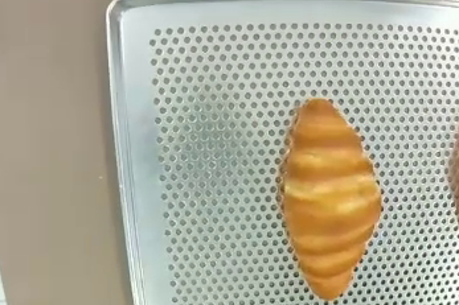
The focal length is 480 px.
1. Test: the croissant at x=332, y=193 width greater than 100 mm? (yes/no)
No.
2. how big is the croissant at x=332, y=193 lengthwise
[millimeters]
143 mm.
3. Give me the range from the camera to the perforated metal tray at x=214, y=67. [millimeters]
327 mm.
